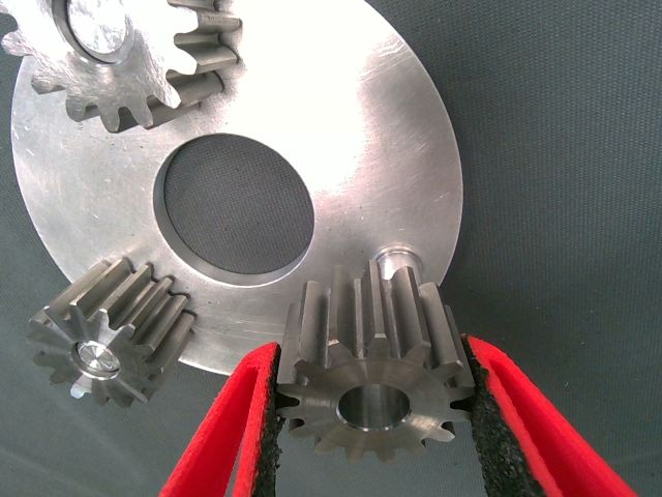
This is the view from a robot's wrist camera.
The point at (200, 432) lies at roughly 2.7 inches from the camera.
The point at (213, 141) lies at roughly 4.5 inches from the camera.
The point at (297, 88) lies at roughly 4.0 inches from the camera.
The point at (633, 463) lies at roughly 6.6 inches from the camera.
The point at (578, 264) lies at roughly 5.0 inches from the camera.
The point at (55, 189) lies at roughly 4.7 inches from the camera.
